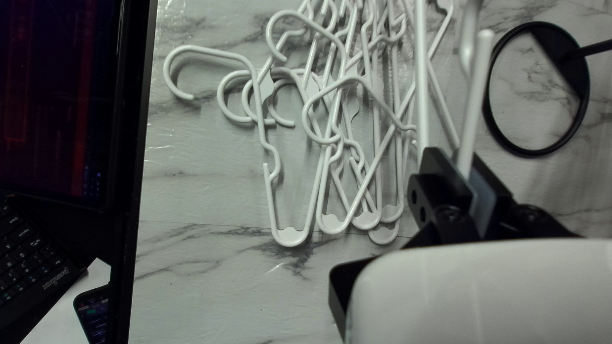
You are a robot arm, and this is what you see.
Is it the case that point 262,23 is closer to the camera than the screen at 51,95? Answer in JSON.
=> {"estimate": false}
